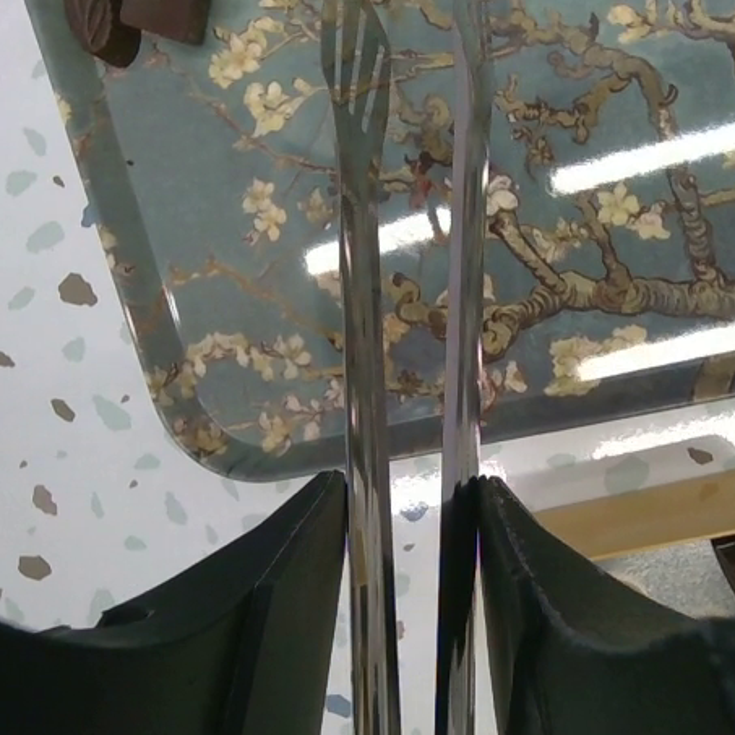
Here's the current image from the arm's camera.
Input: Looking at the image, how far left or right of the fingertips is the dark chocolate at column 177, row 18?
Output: 91 millimetres left.
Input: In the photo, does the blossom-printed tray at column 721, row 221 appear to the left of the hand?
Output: No.
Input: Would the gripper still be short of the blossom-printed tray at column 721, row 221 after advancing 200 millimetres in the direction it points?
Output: No.
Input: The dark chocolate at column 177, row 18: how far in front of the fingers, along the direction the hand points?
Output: Approx. 177 millimetres.
